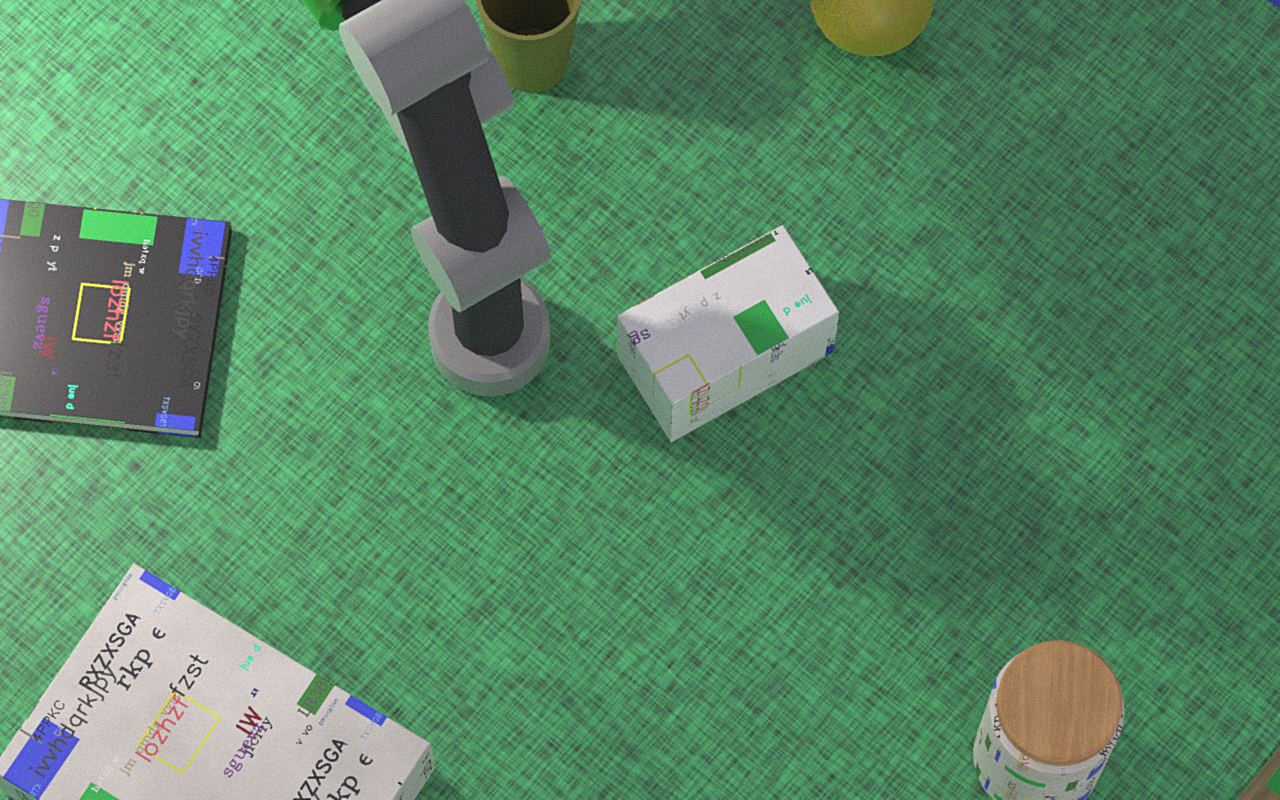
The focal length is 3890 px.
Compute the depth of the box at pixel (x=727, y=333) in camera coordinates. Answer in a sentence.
The camera sees the box at pixel (x=727, y=333) at a depth of 241 cm.
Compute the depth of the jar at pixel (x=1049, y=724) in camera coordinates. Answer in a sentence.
The camera sees the jar at pixel (x=1049, y=724) at a depth of 226 cm.
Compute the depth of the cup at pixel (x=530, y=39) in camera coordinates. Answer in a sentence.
The camera sees the cup at pixel (x=530, y=39) at a depth of 244 cm.
